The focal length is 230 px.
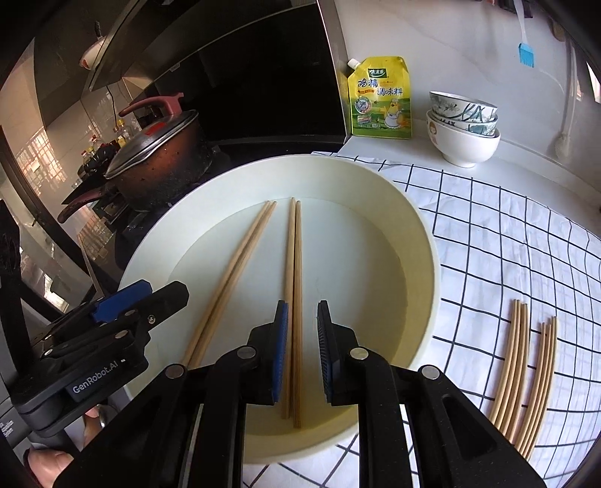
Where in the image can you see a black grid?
[507, 233]

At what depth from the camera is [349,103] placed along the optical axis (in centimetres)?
39.1

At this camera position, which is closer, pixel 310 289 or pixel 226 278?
pixel 310 289

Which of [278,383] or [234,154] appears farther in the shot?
[234,154]

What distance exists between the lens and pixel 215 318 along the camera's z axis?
20.2 cm

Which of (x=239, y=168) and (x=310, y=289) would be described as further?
(x=239, y=168)

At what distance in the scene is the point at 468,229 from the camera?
22.7 centimetres

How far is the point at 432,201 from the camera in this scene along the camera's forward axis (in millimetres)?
264

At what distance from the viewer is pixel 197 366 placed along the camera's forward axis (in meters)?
0.176

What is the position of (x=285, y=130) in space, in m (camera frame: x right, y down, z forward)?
(-0.037, -0.285, 0.465)

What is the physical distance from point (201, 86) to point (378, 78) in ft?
1.443

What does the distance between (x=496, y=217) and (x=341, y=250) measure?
0.735 feet

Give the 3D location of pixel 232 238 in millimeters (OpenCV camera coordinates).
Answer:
(-83, -22, 270)

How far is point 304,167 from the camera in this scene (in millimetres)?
252

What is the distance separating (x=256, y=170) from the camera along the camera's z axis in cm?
26.6

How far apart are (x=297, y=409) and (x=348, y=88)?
0.511 meters

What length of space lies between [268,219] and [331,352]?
215 millimetres

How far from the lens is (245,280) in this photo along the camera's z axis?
226mm
